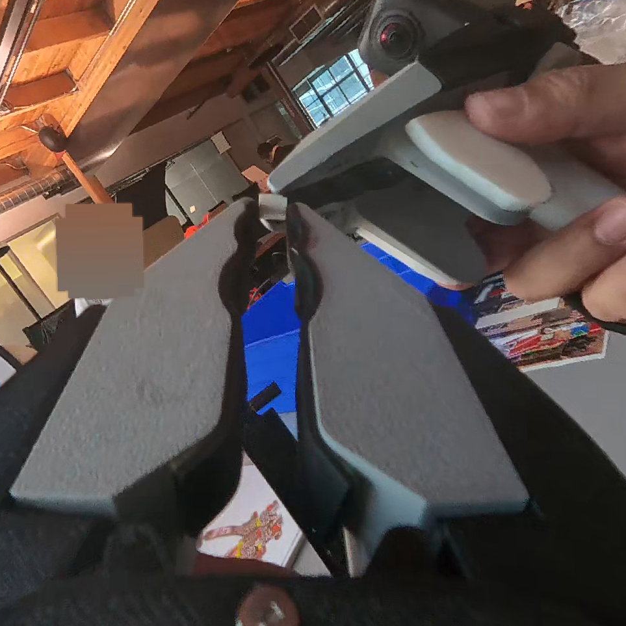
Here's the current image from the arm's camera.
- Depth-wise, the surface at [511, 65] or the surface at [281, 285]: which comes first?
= surface at [511, 65]
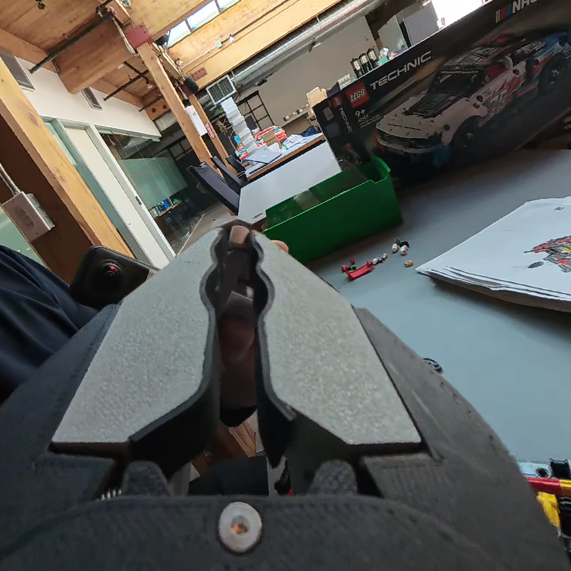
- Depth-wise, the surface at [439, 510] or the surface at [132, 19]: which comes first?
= surface at [439, 510]
